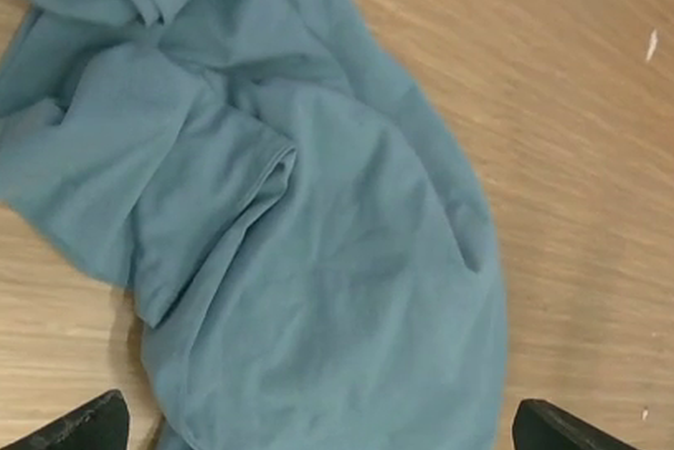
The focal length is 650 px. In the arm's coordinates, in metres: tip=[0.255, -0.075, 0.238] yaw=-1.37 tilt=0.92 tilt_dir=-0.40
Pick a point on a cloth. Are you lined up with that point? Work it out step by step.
Cloth: at (197, 118)
Going straight down, the gripper lands at: (63, 299)
Gap right in the image ≈ 0.063 m
Gap up in the image ≈ 0.091 m
Image right, in the arm's axes = (cos(yaw), sin(yaw)) = (cos(-1.37), sin(-1.37)) = (0.199, -0.980)
Image up, in the arm's axes = (-sin(yaw), cos(yaw)) = (0.980, 0.199)
Move = gap right × image right + gap up × image up = 0.063 × (0.199, -0.980) + 0.091 × (0.980, 0.199) = (0.102, -0.044) m
New position = tip + move = (0.255, -0.075) + (0.102, -0.044) = (0.357, -0.119) m
Length of the move = √(0.102² + (-0.044)²) = 0.111 m
Lined up (within 0.02 m)? 0.111 ≥ 0.02, so no
